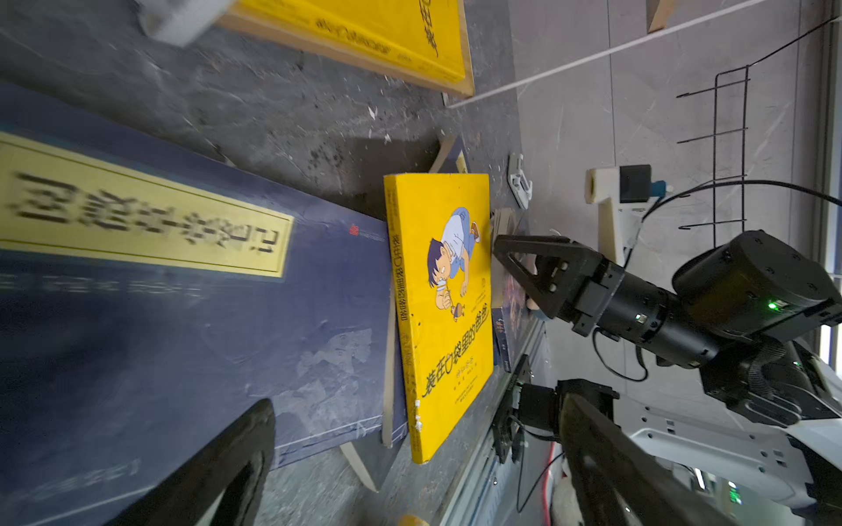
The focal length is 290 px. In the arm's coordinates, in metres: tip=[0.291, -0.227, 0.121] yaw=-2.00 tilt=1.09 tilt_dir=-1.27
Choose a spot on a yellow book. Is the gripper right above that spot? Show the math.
Yellow book: at (437, 205)
Going straight down, the gripper lands at: (418, 420)
Gap right in the image: about 0.113 m
Gap up in the image: about 0.108 m
Image right, in the arm's axes = (cos(yaw), sin(yaw)) = (cos(-2.00), sin(-2.00)) = (-0.416, -0.909)
Image up, in the arm's axes = (-sin(yaw), cos(yaw)) = (0.909, -0.416)
Move = gap right * image right + gap up * image up = 0.113 * (-0.416, -0.909) + 0.108 * (0.909, -0.416) = (0.051, -0.148) m
New position = tip + move = (0.291, -0.227) + (0.051, -0.148) = (0.342, -0.375) m
Length of the move = sqrt(0.051^2 + (-0.148)^2) = 0.157 m
Lined up (within 0.02 m)? 0.157 >= 0.02, so no
